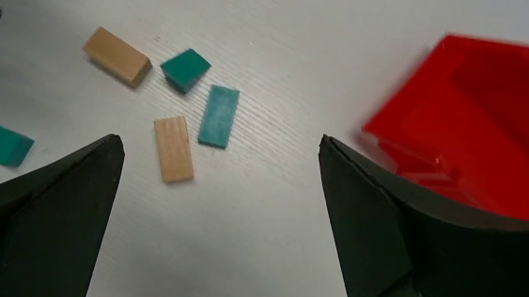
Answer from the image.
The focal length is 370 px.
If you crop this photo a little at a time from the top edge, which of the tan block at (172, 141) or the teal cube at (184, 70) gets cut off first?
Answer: the teal cube
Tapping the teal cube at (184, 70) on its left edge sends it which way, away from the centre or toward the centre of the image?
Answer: toward the centre
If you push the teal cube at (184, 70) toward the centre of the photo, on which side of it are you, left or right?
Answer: left
